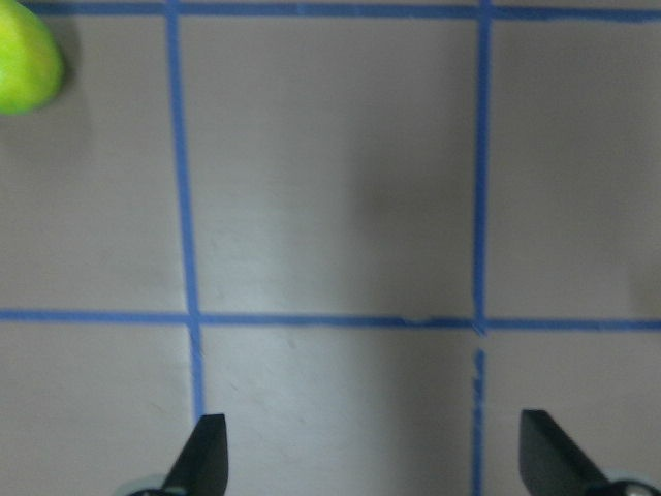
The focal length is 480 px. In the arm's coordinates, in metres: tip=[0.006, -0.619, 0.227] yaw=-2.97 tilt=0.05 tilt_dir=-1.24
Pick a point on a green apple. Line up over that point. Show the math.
Green apple: at (31, 57)
Going straight down, the gripper lands at: (352, 300)
Error right in the image ≈ -0.215 m
Error up in the image ≈ 0.179 m
Image right, in the arm's axes = (cos(yaw), sin(yaw)) = (cos(-2.97), sin(-2.97)) = (-0.985, -0.171)
Image up, in the arm's axes = (-sin(yaw), cos(yaw)) = (0.171, -0.985)
Move = error right × image right + error up × image up = -0.215 × (-0.985, -0.171) + 0.179 × (0.171, -0.985) = (0.242, -0.140) m
New position = tip + move = (0.006, -0.619) + (0.242, -0.140) = (0.248, -0.759) m
Distance to move = √(0.242² + (-0.140)²) = 0.280 m
Lined up before the move (within 0.02 m)? 0.280 ≥ 0.02, so no
